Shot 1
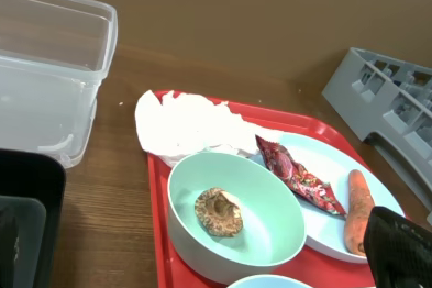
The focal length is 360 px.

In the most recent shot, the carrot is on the right.
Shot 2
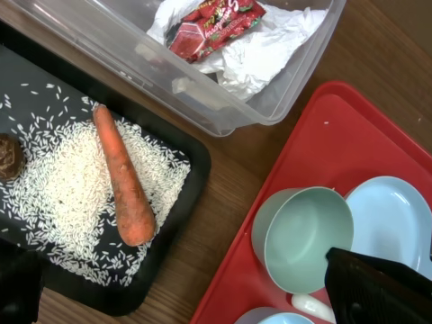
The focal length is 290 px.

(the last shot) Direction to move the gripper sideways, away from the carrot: right.
